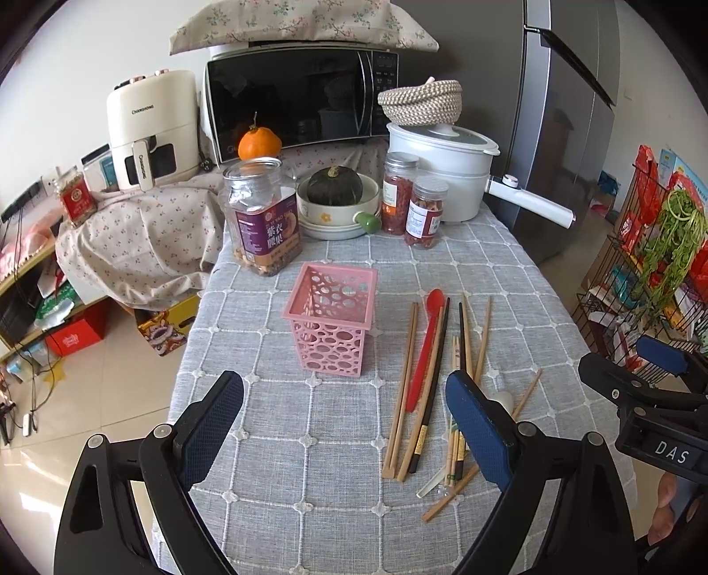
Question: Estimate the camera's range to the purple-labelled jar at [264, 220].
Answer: Its depth is about 35.4 cm.

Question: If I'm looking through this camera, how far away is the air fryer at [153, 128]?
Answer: 39.7 cm, roughly.

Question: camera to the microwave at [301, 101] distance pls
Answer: I'd estimate 49.1 cm.

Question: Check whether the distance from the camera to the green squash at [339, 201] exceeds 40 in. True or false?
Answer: False

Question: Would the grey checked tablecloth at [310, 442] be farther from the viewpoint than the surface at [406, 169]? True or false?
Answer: False

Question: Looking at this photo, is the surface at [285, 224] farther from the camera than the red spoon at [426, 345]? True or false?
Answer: True

